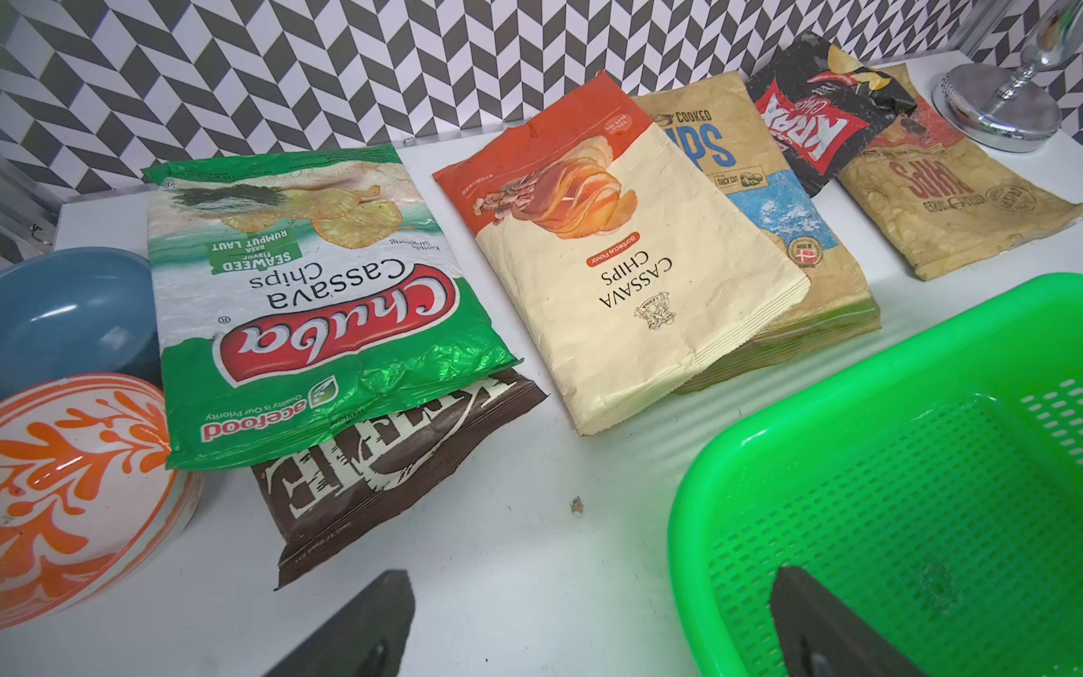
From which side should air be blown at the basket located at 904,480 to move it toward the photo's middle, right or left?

Right

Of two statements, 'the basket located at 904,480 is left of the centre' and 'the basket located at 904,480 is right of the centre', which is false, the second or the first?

The first

